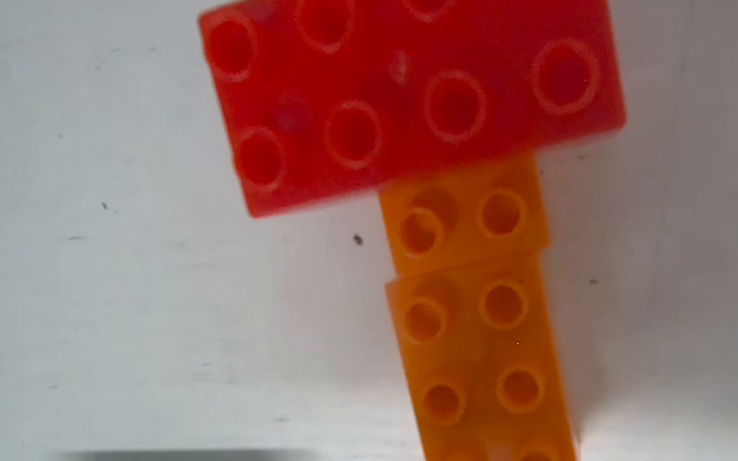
Of the spot at (x=504, y=434) and the spot at (x=573, y=124), the one with the larger depth is the spot at (x=504, y=434).
Of the spot at (x=571, y=213) and the spot at (x=132, y=348), the one with the larger depth is the spot at (x=132, y=348).
Of the spot at (x=391, y=347) and the spot at (x=632, y=315), the one with the larger depth is the spot at (x=391, y=347).
Judging by eye, the spot at (x=56, y=338) is 17 cm from the camera.
distance from the spot at (x=391, y=347) to the spot at (x=571, y=213) is roughly 5 cm
The spot at (x=56, y=338) lies at a distance from the spot at (x=132, y=348) of about 2 cm.
